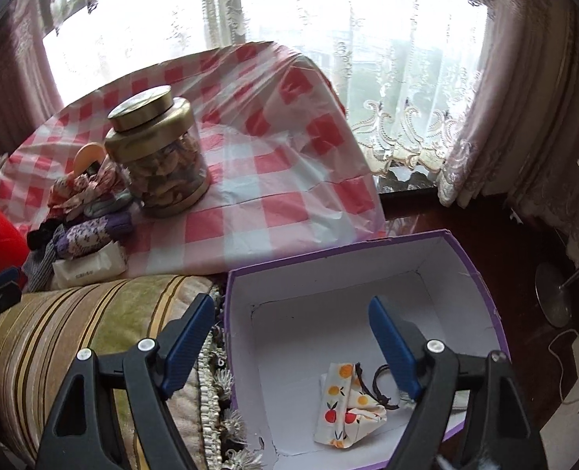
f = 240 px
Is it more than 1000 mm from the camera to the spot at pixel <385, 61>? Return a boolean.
False
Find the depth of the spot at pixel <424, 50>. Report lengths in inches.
24.1 in
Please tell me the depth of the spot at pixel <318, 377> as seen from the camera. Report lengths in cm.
28.4 cm
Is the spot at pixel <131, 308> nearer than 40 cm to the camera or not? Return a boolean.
True
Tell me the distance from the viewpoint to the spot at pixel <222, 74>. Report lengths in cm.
53.4 cm
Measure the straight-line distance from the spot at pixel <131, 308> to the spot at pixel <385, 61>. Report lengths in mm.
974 mm
